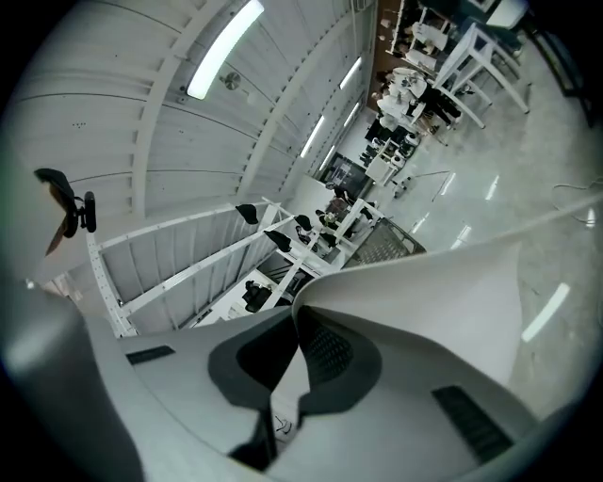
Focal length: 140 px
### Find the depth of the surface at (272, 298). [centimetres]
74.3 centimetres

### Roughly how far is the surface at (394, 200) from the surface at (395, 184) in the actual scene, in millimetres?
362 millimetres

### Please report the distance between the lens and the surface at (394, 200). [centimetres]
286.3 centimetres

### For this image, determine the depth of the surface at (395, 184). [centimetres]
274.3 centimetres

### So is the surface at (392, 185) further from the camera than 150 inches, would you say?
No

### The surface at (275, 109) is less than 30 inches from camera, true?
No

